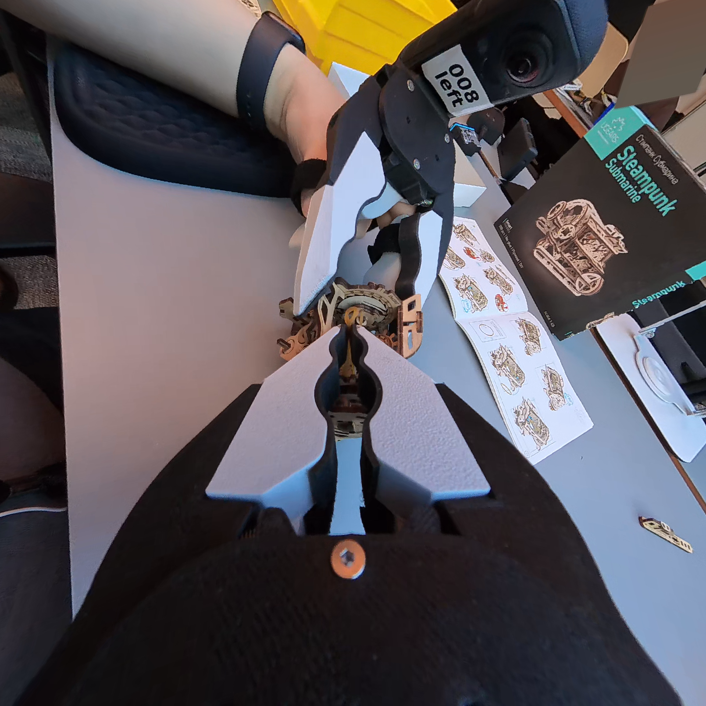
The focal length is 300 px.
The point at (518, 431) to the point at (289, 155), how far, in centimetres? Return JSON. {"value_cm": 33}
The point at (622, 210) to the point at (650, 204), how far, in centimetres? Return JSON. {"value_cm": 2}
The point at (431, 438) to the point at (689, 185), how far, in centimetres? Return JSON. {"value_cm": 39}
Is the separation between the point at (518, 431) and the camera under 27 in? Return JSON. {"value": true}
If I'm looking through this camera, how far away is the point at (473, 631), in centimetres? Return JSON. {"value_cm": 4}
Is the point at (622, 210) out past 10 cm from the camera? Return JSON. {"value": true}
